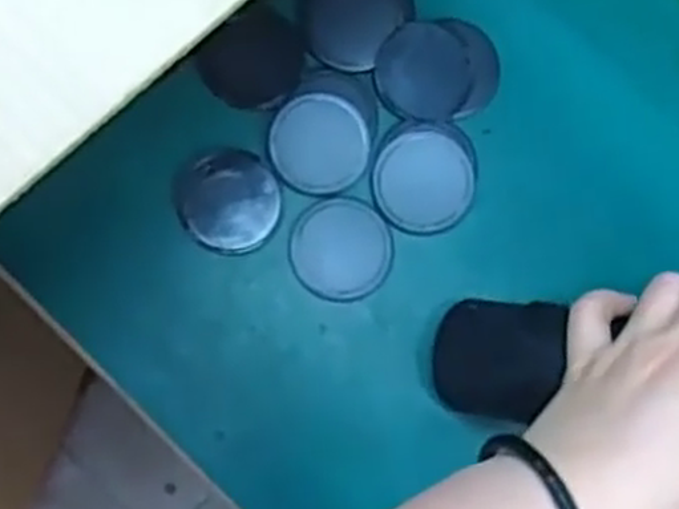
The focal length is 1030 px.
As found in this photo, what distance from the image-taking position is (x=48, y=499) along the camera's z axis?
119.4cm

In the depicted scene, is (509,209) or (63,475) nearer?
(509,209)

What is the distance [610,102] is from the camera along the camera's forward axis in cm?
53.4

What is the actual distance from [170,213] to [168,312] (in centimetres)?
4.9

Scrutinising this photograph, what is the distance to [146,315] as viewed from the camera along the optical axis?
50.6 cm

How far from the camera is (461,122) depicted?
0.523 meters

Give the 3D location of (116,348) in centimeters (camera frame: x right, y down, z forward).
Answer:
(-10.8, 4.6, 50.3)

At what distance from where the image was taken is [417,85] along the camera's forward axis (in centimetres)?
52.2

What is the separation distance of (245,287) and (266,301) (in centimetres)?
1.2

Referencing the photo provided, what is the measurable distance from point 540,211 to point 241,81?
0.167m

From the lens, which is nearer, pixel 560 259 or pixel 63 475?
pixel 560 259

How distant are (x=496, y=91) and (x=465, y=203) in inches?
2.40

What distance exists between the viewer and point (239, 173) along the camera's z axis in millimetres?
513

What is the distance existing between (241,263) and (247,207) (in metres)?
0.028

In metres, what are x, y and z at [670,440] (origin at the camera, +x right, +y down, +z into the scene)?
(0.113, 0.063, 0.351)

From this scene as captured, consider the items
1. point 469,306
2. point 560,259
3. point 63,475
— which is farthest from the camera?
point 63,475

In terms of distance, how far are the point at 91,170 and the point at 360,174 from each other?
0.133 m

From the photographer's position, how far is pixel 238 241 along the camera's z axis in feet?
1.677

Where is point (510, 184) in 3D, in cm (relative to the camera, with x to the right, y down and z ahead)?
(8.8, -3.6, 52.6)

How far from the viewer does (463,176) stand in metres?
0.521

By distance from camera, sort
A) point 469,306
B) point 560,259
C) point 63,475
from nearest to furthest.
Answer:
point 469,306
point 560,259
point 63,475

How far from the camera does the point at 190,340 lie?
506 millimetres
